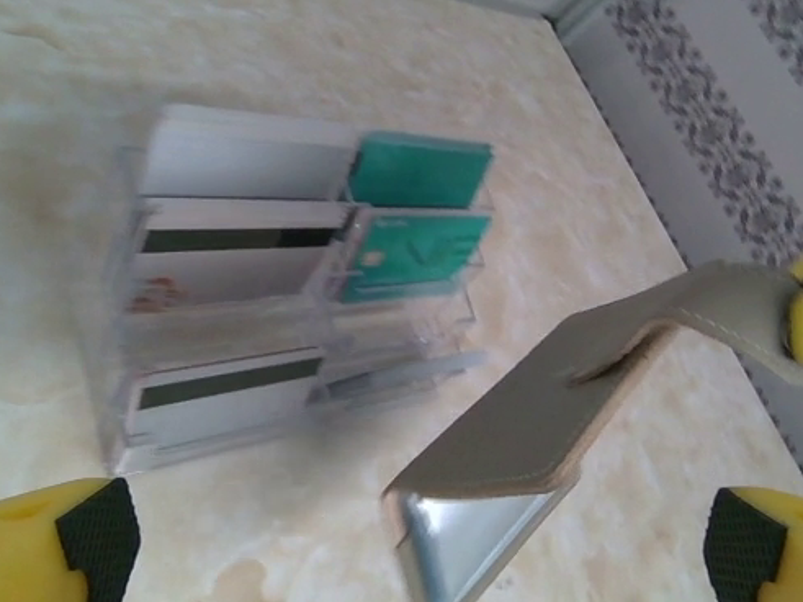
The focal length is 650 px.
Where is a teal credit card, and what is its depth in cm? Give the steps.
Pixel: (403, 169)
Edge pixels: (415, 207), (424, 137)
Span in the image = √((424 - 415)² + (207 - 137)²) = 71 px
Real span ≈ 3.7 cm
Depth = focal length × real span / span in the image = 650 × 3.7 / 71 = 33.9 cm
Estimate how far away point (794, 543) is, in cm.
7.3
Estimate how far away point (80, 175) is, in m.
0.33
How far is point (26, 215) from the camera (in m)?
0.30
